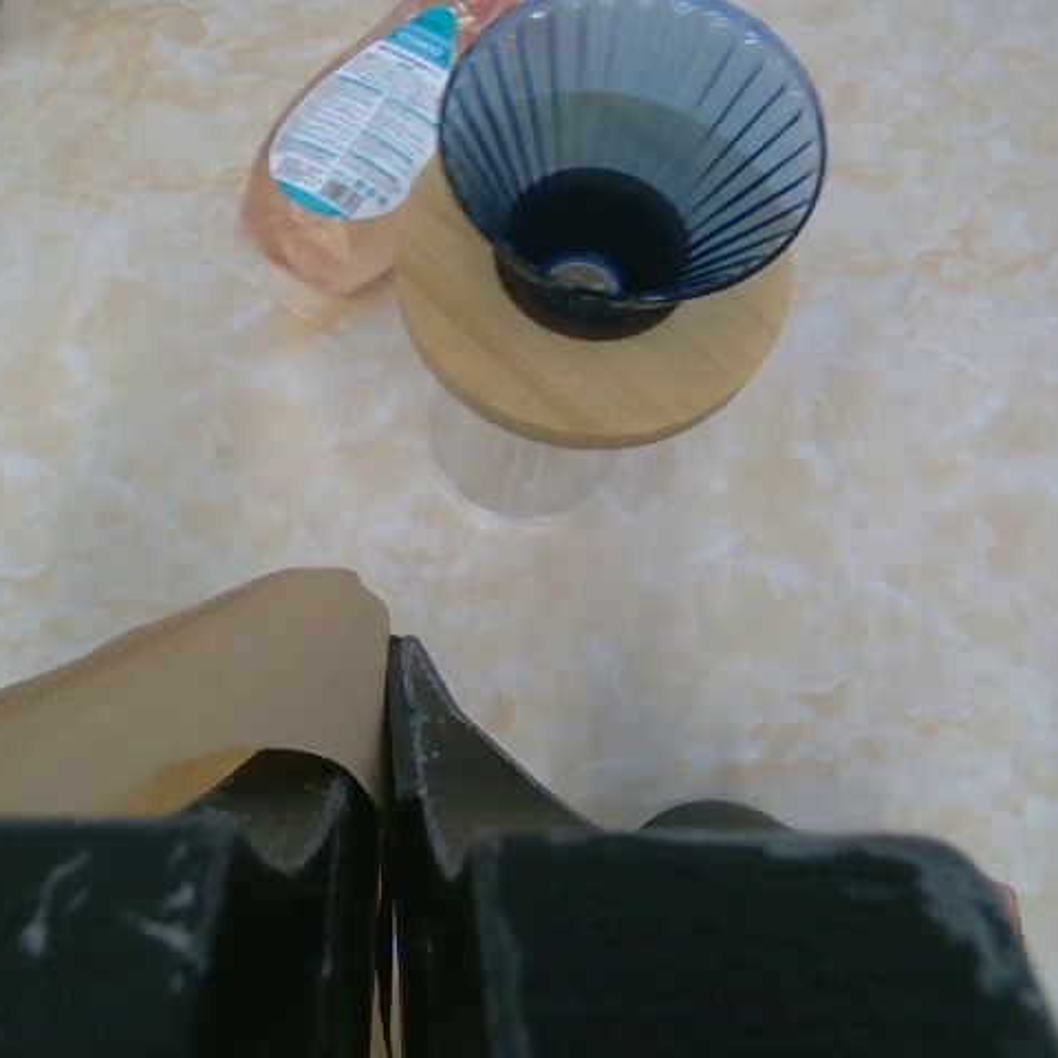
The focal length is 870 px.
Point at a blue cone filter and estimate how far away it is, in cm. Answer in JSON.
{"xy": [633, 144], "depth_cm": 25.3}
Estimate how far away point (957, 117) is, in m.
0.444
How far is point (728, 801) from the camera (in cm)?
35.4
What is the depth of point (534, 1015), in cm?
3.0
